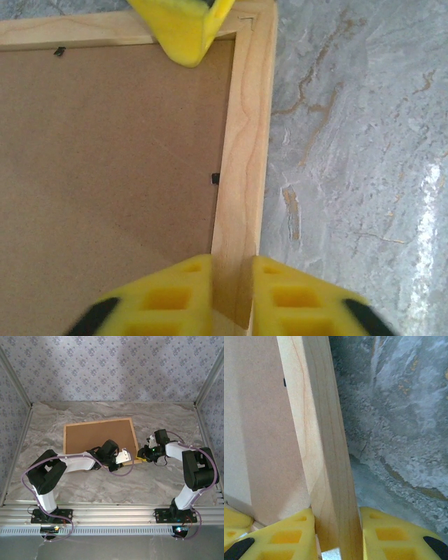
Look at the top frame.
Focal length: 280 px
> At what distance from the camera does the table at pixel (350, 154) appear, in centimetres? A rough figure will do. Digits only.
13
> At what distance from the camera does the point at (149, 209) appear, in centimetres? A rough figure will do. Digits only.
13
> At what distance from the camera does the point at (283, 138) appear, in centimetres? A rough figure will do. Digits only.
13
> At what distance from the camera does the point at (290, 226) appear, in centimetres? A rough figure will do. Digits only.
12
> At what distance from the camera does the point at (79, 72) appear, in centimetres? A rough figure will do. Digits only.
15
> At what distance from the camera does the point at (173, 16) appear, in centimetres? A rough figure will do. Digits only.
9
